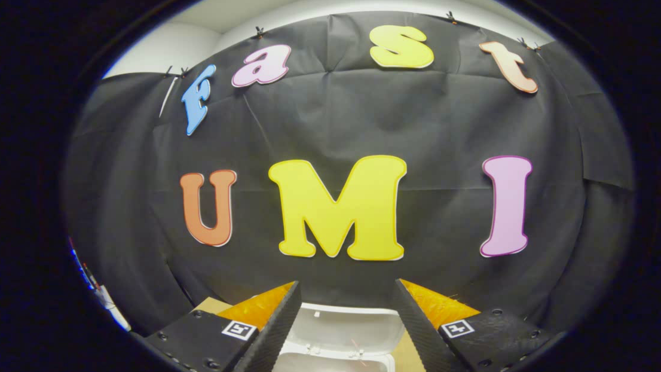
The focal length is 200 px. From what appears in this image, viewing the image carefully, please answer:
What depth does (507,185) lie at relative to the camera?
1.046 feet

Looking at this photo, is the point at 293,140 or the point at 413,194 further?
the point at 293,140

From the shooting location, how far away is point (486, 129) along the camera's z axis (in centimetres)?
35.1

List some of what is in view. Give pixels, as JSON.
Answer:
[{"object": "lid", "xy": [348, 332]}]

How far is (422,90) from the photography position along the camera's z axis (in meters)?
0.405

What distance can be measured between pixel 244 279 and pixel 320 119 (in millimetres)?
632

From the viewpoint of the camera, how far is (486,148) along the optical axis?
0.355 metres

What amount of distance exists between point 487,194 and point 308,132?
1.631 feet

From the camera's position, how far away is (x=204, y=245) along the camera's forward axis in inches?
22.77

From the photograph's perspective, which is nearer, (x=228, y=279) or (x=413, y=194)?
(x=413, y=194)

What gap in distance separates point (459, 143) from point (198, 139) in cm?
87.1

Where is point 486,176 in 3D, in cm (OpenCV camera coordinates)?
(38.5, -3.7, 35.7)

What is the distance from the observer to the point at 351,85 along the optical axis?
0.457m

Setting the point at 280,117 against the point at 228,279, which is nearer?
the point at 280,117

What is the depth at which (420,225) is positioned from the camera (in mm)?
416

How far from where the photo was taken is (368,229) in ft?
1.475

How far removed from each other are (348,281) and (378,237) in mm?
171

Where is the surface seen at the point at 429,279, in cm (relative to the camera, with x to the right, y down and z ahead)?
(26.3, 28.0, 40.4)
